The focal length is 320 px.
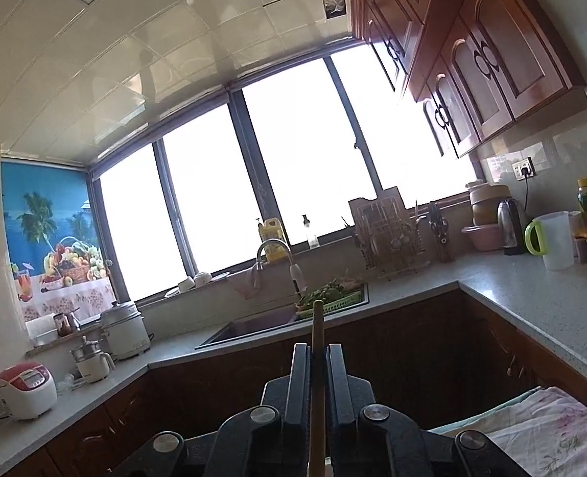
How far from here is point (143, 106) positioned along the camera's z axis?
1828 millimetres

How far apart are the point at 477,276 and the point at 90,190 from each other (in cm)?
261.7

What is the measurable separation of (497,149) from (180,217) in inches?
78.73

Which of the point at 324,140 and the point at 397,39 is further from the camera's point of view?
the point at 324,140

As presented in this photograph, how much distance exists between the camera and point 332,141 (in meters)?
1.854

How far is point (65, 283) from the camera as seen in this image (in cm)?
165.7

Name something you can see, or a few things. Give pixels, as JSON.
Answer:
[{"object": "wooden chopstick", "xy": [316, 431]}]

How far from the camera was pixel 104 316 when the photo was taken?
157.6 centimetres

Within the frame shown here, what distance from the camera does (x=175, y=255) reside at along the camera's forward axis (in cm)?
208.3

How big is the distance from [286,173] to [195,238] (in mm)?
744

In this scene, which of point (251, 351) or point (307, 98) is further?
point (307, 98)

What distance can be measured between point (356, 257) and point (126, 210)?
1.724m

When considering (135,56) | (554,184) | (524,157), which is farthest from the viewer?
(135,56)

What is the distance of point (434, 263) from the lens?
1.421 metres

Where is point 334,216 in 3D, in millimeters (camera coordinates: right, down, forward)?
(242, -132, 1841)

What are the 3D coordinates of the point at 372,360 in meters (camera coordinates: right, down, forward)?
(0.294, 0.456, 1.092)

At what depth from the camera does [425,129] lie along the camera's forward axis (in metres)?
1.663

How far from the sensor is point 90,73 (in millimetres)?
1212
